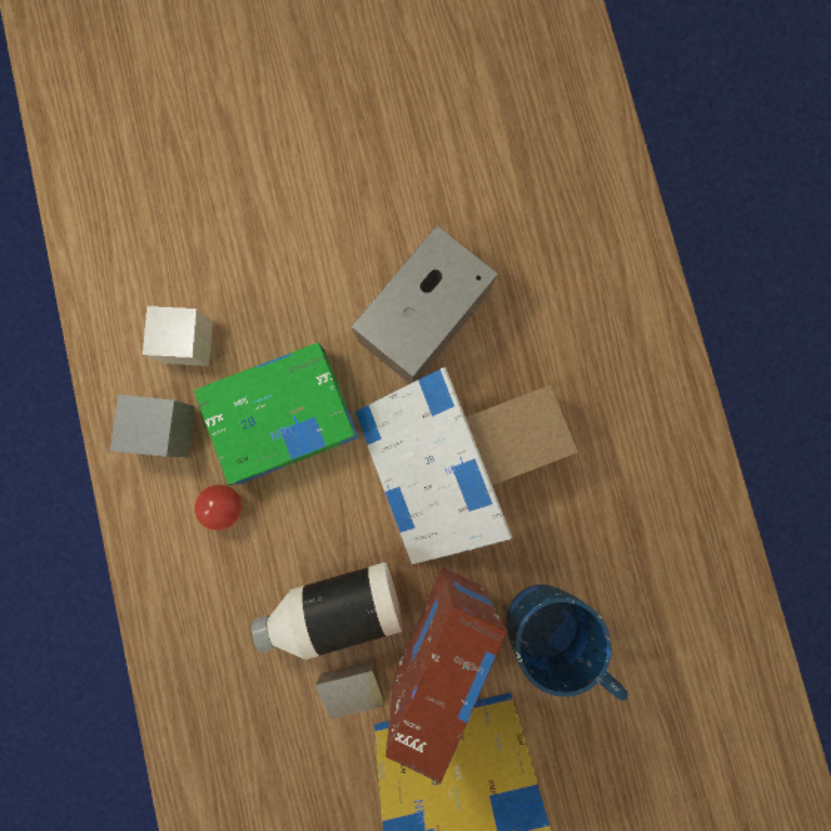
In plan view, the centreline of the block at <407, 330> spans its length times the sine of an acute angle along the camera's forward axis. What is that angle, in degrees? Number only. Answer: 51
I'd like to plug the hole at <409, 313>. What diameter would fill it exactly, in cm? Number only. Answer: 1.1
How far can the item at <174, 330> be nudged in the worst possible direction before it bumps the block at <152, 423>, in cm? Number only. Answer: 3.9
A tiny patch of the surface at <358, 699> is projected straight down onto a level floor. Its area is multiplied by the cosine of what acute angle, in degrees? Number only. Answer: 36
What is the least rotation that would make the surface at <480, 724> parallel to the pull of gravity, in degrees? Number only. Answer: 39
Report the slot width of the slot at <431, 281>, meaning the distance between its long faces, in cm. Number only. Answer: 1.3
